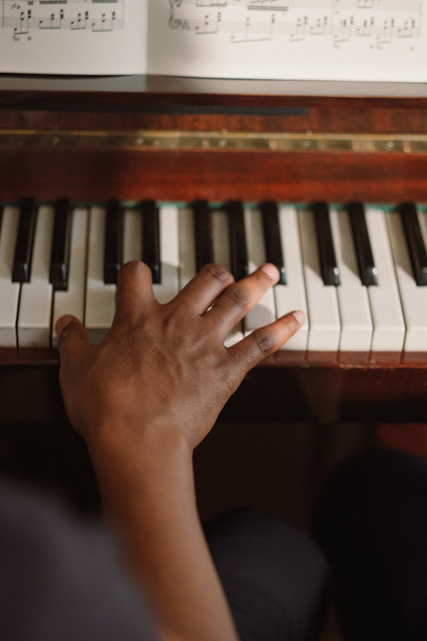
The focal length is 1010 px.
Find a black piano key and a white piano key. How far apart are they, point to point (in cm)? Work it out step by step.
Black piano key: at (61, 245), depth ≈ 74.7 cm
White piano key: at (293, 276), depth ≈ 75.0 cm
Offset in the image plane ≈ 17.4 cm
Depth offset = 75.0 - 74.7 = 0.3 cm
Straight-line distance = sqrt(offset in the image plane^2 + depth offset^2) = sqrt(17.4^2 + 0.3^2) = 17.4 cm
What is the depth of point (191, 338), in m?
0.674
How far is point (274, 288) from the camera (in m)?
0.742
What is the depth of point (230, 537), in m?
0.758
